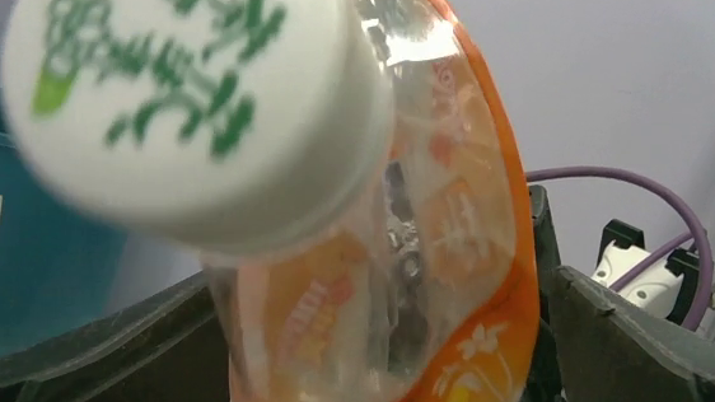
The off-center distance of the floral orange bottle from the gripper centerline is 0.7 centimetres to the left.
